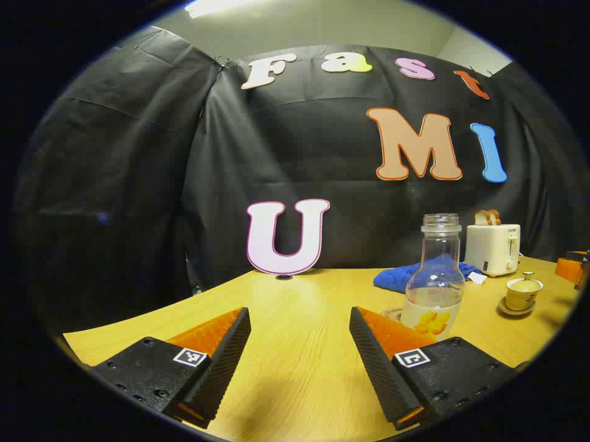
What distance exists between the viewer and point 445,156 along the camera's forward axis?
621 millimetres

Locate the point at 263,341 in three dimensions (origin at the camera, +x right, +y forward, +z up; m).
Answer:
(-0.055, 0.275, -0.231)

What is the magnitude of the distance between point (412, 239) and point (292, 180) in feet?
1.96

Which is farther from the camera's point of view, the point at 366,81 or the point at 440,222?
the point at 366,81

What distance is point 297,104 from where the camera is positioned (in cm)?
79.2

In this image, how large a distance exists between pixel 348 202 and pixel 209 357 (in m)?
0.77

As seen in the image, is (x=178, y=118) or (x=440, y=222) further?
(x=178, y=118)

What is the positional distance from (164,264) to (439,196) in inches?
49.50

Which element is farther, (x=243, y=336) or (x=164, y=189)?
(x=164, y=189)

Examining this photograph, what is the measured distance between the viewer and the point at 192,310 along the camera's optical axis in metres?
0.38

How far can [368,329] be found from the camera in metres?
0.11

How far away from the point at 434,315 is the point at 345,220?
66.5cm

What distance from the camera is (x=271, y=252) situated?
2.692 ft

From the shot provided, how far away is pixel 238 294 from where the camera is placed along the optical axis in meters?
0.52

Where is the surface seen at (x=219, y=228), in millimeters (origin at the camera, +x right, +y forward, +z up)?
(-345, 854, -39)

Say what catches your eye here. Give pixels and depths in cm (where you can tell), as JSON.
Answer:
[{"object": "water bottle", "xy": [436, 279]}, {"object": "counter", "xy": [302, 294], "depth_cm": 51.4}]

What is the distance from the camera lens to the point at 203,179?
33.25 inches

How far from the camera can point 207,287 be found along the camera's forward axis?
86.6 cm
